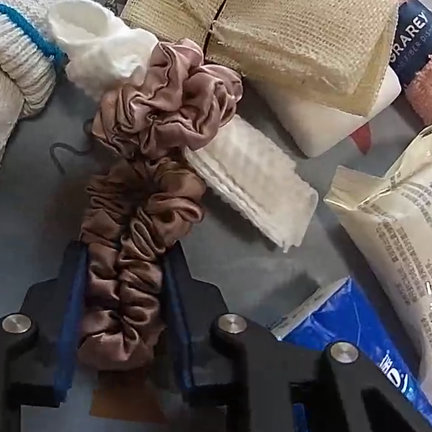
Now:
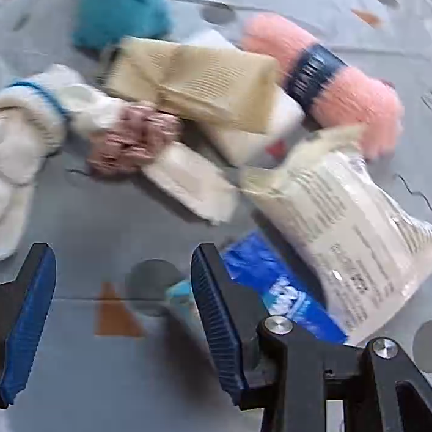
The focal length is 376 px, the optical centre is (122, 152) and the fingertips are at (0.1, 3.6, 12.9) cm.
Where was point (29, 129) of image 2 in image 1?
out of view
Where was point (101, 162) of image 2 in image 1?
[113, 138]
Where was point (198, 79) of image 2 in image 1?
[274, 15]
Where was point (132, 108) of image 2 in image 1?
[173, 48]
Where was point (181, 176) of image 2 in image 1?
[242, 170]
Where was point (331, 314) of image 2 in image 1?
[425, 391]
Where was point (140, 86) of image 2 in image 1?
[176, 21]
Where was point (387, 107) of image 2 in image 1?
out of view
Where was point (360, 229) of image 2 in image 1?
out of view
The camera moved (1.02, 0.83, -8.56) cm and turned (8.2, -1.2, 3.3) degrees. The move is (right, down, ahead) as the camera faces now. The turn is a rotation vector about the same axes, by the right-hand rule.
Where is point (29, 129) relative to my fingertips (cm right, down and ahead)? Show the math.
Same point in image 1: out of view, so can't triangulate
Estimated depth ≈ 21.5 cm
Right of the camera = (x - centre x) × depth / focal length = (29 - 122) × 21.5 / 376 = -5.3 cm
Down from the camera = (y - centre y) × depth / focal length = (129 - 152) × 21.5 / 376 = -1.3 cm
Offset = (right, down, depth) - fingertips = (-5.3, -1.3, 21.5) - (0.1, 3.6, 12.9) = (-5.4, -4.9, 8.6) cm
Would closing now pinch that exact spot? no
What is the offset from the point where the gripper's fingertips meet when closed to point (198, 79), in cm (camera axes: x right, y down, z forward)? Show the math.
Same point in image 1: (274, 15)
Lens distortion: too large to triangulate
Estimated depth ≈ 19.9 cm
Right of the camera = (x - centre x) × depth / focal length = (198 - 122) × 19.9 / 376 = 4.0 cm
Down from the camera = (y - centre y) × depth / focal length = (79 - 152) × 19.9 / 376 = -3.9 cm
Offset = (right, down, depth) - fingertips = (4.0, -3.9, 19.9) - (0.1, 3.6, 12.9) = (3.9, -7.5, 7.0) cm
Would closing now pinch that exact spot? no
